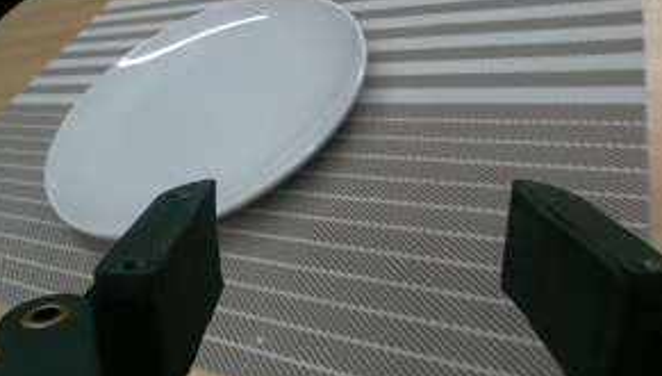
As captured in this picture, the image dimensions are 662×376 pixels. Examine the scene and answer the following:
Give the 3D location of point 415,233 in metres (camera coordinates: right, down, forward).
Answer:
(0.034, 0.019, 0.204)

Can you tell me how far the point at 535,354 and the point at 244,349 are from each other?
0.348ft

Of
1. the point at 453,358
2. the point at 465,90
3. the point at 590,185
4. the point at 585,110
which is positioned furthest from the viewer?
the point at 465,90

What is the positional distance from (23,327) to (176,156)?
0.232 m

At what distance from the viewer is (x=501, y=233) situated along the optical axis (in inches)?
7.55

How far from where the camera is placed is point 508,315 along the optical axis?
17.1 centimetres

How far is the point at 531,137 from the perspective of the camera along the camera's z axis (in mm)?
216

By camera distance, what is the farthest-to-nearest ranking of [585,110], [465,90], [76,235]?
[76,235] > [465,90] > [585,110]

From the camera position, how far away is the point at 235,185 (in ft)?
0.817

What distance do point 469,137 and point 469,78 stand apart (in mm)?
42

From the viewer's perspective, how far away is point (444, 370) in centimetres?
16.7

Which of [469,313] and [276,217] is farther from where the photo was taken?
[276,217]

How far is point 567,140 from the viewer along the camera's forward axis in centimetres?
21.0

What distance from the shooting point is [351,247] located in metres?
0.209

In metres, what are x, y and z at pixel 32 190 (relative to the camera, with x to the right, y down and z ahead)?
(-0.193, 0.001, 0.316)

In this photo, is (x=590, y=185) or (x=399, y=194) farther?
(x=399, y=194)

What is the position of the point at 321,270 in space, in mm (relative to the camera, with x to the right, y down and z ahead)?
(-4, 34, 207)

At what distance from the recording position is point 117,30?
434mm

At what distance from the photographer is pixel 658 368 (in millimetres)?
70

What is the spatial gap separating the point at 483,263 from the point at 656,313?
0.119m

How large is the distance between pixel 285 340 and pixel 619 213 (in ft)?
0.438

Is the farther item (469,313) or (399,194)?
(399,194)

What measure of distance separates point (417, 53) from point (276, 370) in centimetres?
18.5
